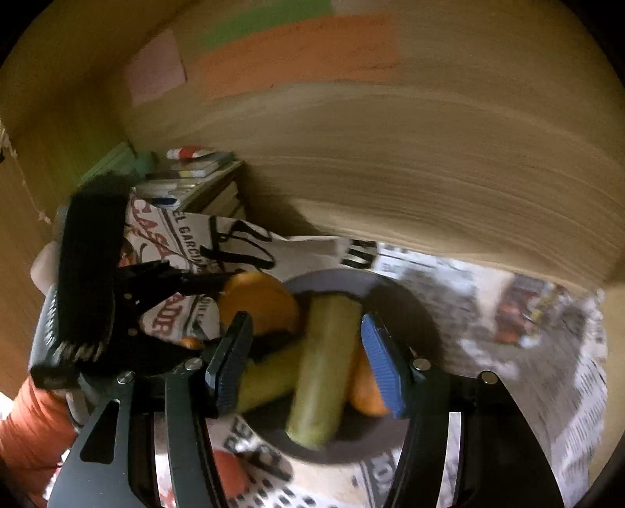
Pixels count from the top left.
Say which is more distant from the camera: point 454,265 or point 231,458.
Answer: Point 454,265 sits farther back.
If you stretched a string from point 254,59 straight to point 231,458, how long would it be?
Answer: Roughly 34.8 centimetres.
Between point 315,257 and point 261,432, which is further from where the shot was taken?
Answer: Point 315,257 is more distant.
